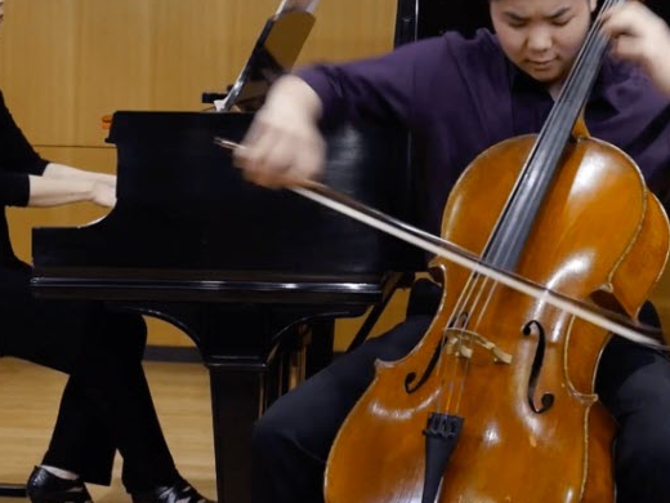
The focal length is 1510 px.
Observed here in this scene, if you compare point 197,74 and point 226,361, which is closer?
point 226,361

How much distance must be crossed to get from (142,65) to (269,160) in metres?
2.94

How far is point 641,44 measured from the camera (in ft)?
5.77

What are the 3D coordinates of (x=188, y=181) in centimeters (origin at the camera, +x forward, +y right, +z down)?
(236, -23, -11)

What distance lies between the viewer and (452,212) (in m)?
1.84

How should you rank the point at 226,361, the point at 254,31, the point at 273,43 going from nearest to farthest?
the point at 226,361, the point at 273,43, the point at 254,31

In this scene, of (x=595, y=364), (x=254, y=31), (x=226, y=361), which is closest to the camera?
(x=595, y=364)

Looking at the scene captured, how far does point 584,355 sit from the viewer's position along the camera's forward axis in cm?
171

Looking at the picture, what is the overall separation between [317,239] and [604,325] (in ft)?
2.66

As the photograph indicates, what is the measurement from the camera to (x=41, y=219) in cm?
476

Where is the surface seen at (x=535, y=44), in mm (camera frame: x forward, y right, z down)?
(1882, 249, -257)

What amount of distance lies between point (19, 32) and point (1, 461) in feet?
5.32

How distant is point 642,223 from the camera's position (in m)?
1.77

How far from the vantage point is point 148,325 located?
476 cm

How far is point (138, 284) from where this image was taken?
2381 mm

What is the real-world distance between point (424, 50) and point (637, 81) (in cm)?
29

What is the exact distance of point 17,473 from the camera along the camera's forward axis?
11.1 ft

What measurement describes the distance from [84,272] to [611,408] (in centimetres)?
92

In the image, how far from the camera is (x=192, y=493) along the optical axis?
2891 mm

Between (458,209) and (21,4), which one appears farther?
(21,4)

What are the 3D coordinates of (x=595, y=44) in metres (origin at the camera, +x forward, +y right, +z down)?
(1.90, 0.33, -0.26)

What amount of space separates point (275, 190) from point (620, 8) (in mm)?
709

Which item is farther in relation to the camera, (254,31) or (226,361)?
(254,31)
